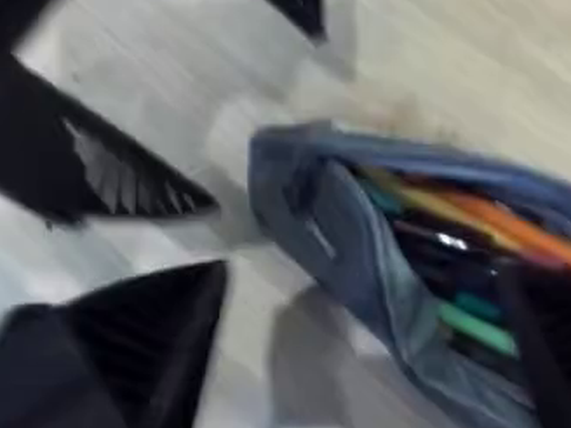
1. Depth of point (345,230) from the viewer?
Around 0.298 m.
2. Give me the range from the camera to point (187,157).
Around 0.395 m.
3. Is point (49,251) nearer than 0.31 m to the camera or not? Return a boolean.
False
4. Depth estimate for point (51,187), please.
Around 0.232 m.
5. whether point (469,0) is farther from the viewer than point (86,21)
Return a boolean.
False
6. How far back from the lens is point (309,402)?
Around 0.355 m.
